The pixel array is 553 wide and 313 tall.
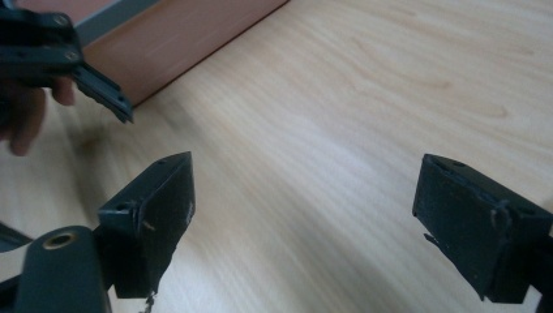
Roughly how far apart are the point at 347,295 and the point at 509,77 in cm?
19.4

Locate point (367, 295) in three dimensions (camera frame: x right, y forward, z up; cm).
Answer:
(4.9, 15.2, -7.5)

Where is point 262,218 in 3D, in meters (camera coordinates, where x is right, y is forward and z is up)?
(-0.009, 0.189, -0.042)

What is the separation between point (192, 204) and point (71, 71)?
140 mm

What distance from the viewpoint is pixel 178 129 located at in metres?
0.25

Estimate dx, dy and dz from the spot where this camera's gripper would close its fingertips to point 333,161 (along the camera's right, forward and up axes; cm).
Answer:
(3.2, 8.8, 0.3)

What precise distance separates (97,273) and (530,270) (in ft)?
0.30

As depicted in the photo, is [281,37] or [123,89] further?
[281,37]

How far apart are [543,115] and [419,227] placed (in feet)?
0.38

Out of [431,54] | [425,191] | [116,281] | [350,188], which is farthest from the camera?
[431,54]

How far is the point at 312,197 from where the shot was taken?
0.622 ft

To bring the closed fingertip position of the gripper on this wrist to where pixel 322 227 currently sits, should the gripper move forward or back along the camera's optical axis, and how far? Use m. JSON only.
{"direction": "forward", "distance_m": 0.065}

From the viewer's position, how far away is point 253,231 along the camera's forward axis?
18.6cm

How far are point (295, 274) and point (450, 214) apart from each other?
10.9cm

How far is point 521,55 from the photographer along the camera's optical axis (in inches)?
8.42

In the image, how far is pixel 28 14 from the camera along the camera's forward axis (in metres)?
0.16

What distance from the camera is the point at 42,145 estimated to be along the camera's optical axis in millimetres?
278

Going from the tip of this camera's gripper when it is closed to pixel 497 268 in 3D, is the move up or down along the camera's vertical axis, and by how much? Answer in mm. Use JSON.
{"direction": "down", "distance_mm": 19}

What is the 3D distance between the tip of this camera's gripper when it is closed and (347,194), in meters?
0.08

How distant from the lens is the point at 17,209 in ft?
0.79

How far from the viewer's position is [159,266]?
0.237ft

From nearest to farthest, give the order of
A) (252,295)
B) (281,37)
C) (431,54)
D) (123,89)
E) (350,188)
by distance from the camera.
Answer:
1. (252,295)
2. (350,188)
3. (431,54)
4. (123,89)
5. (281,37)

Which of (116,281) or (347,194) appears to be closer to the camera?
(116,281)

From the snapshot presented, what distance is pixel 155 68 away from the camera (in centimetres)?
26.6

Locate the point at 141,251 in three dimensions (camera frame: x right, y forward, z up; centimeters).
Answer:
(-3.1, 6.5, -2.2)
